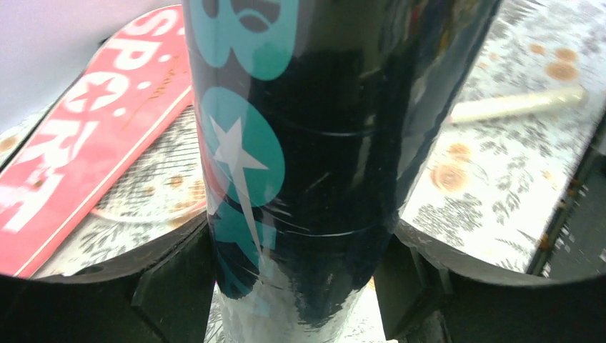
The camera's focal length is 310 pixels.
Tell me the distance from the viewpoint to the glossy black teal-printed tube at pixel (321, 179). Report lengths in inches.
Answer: 2.7 inches.
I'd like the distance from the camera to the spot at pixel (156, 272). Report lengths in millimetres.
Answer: 81 millimetres.
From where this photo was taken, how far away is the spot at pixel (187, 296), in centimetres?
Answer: 10.2 centimetres.
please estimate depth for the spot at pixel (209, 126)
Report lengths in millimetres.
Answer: 74 millimetres.
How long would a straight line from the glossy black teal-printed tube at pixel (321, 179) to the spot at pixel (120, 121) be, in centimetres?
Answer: 45.6 centimetres.
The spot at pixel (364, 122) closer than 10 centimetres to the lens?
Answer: Yes.
